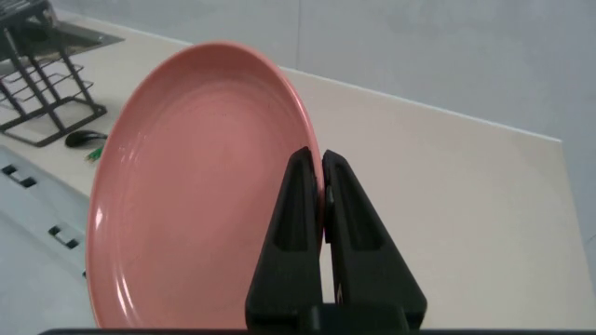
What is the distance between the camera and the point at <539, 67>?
It's roughly 56.4 cm from the lens.
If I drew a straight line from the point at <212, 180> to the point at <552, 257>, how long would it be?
Somewhere around 44.7 cm.
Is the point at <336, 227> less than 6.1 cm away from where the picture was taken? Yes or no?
no
